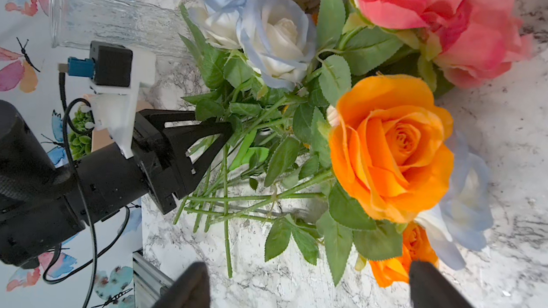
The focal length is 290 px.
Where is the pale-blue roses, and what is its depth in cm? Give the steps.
Position in the image: (271, 37)
Endpoints: (239, 42), (315, 42)
Apparent span = 315 - 239 = 76 px
Real span ~ 6.2 cm
Depth = focal length * real span / apparent span = 290 * 6.2 / 76 = 23.7 cm
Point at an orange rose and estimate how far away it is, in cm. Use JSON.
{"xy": [392, 146], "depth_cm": 15.7}
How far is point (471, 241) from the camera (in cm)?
16.7
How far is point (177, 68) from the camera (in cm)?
56.4
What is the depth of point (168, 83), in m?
0.59
